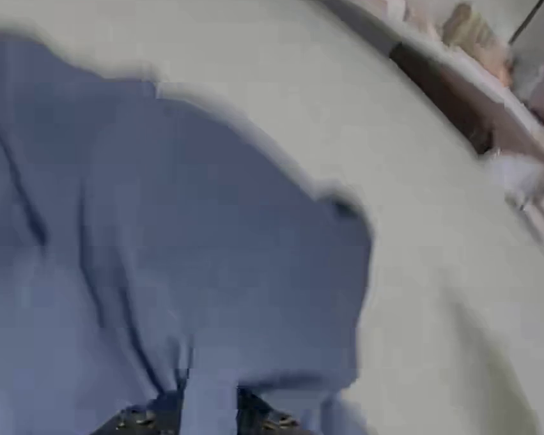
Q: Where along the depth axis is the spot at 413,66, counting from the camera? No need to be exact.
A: 167 cm.
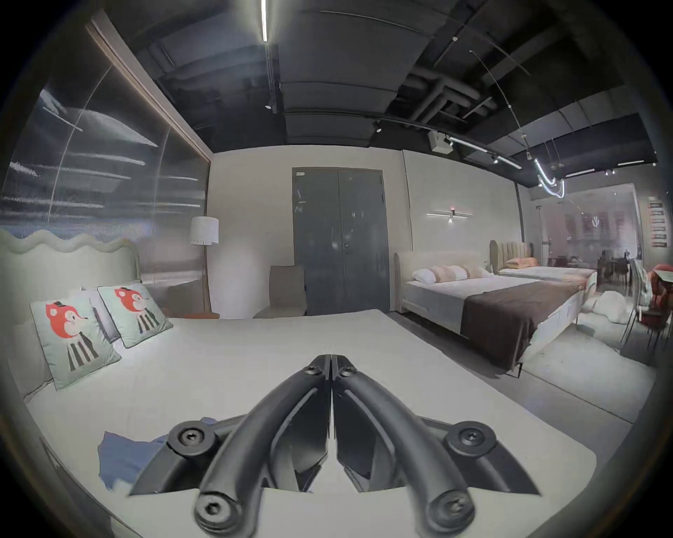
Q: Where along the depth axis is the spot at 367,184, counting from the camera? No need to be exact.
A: 298 cm.
